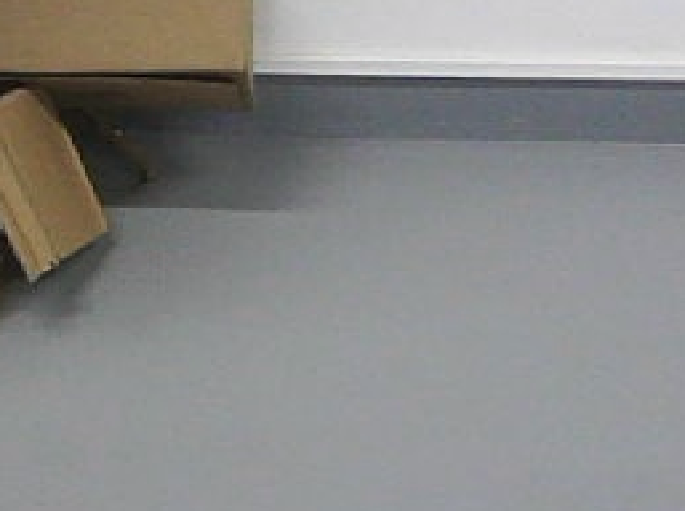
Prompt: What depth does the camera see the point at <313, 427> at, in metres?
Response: 1.552 metres

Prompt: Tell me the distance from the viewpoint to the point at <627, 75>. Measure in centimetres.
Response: 211.2 centimetres

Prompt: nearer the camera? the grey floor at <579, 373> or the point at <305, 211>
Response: the grey floor at <579, 373>

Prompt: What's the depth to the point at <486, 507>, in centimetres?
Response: 144.6 centimetres

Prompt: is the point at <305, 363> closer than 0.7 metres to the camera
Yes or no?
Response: no

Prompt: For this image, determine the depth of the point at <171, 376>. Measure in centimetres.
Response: 162.5 centimetres

